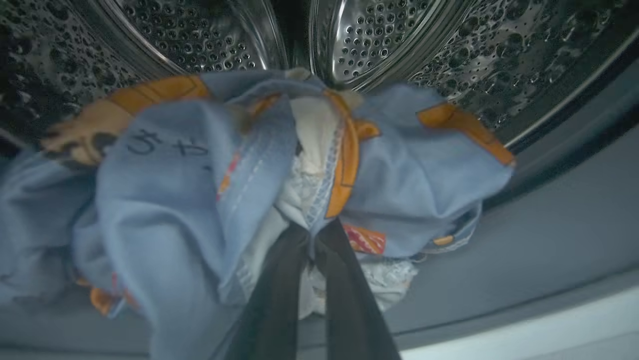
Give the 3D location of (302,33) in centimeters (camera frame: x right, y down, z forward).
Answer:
(-2.2, -19.8, 34.7)

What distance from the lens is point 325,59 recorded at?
0.377 meters

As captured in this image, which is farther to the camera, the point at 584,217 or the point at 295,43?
the point at 295,43

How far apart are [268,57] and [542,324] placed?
414mm

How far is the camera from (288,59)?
1.225ft

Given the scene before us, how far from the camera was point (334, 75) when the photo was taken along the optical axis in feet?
1.301

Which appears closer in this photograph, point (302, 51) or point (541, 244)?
point (541, 244)

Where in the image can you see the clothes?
[189, 175]

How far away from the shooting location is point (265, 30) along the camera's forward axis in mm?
339

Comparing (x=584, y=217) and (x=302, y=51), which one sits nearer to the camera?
(x=584, y=217)

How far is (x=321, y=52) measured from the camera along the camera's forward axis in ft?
1.210

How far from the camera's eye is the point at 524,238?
12.7cm

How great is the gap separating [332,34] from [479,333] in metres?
0.375

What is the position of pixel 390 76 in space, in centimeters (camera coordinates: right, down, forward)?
(11.6, -15.5, 39.3)

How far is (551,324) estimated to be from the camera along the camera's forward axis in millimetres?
160

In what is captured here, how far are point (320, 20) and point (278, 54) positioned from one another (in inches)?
3.02

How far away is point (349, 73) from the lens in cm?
39.5

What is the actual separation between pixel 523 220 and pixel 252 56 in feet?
1.199
